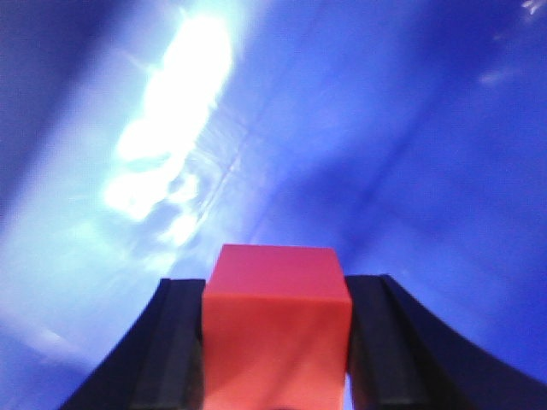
Estimate the distance from the camera to the surface at (x=359, y=78). -> 22.2 centimetres
Work out which of the surface at (x=223, y=258) and the surface at (x=85, y=374) is closer to the camera. -> the surface at (x=223, y=258)
Estimate the true distance between the surface at (x=359, y=78) and the surface at (x=22, y=254). -> 20.7 centimetres
